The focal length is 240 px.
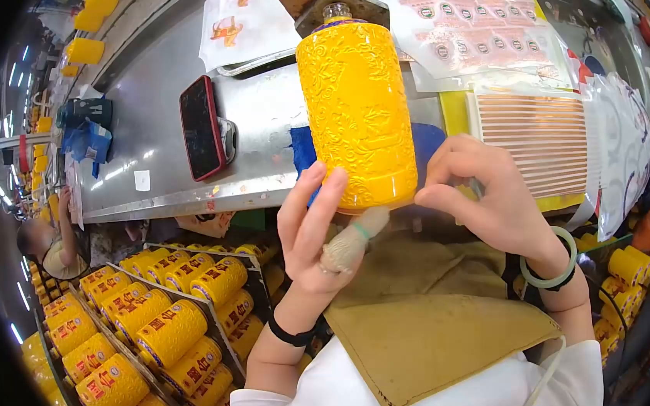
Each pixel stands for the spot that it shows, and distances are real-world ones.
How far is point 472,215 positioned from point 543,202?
0.654 ft

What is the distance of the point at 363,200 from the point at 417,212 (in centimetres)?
12.7

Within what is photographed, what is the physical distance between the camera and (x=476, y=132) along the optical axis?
229mm

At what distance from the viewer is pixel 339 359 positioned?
203 millimetres

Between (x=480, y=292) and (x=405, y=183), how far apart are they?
0.280m

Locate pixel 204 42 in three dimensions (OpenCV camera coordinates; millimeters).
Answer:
(-222, -277, 309)

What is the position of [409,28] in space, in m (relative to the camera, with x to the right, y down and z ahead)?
(0.103, -0.222, 0.228)

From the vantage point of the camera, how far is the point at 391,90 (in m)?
0.160

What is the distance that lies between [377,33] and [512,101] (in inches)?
8.25

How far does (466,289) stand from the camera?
314 mm

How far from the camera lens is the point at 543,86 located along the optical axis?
19.1 cm

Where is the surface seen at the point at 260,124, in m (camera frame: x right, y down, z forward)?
(-0.095, -0.112, 0.323)

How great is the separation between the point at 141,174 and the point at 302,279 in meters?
0.472

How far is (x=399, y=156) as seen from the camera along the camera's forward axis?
0.175 meters

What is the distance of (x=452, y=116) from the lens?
0.818ft

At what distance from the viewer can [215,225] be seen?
681 millimetres

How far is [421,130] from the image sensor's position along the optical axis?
0.240 metres
